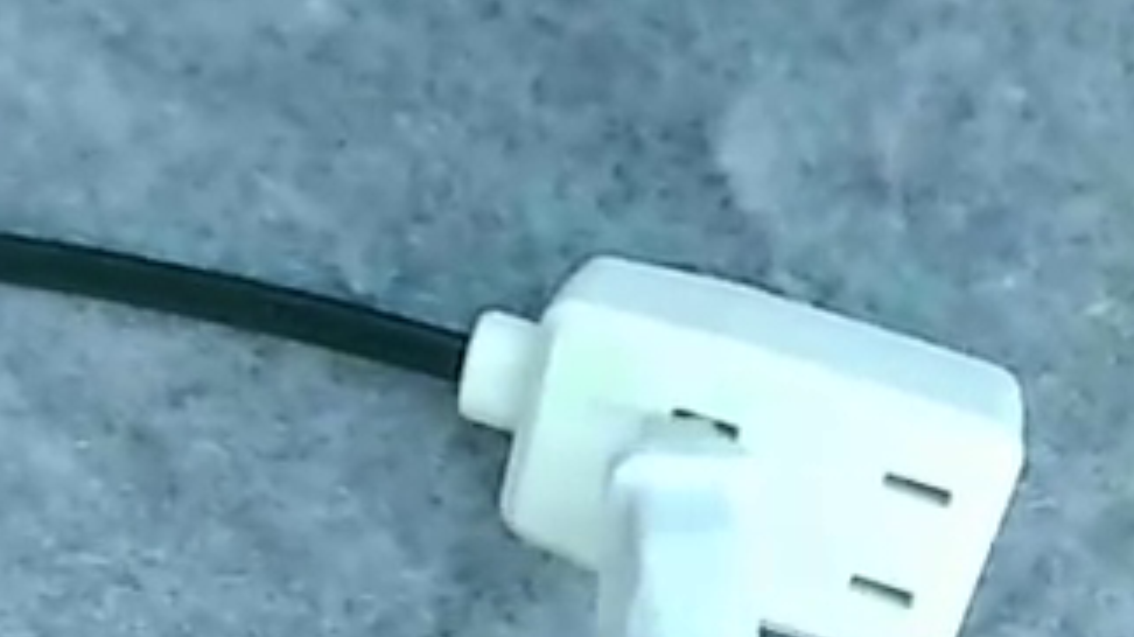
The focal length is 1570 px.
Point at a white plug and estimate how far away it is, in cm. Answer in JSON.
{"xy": [880, 435], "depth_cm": 15.0}
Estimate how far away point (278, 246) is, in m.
0.157
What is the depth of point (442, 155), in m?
0.153
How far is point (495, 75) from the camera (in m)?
0.150
